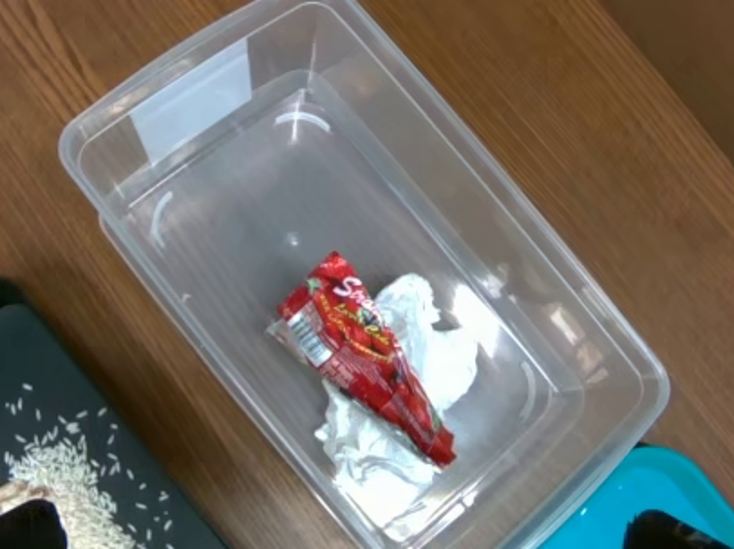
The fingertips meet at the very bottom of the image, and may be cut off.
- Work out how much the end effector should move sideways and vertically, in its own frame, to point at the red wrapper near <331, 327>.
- Left 0.009 meters and down 0.077 meters
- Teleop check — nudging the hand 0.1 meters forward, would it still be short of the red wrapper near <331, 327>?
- Yes
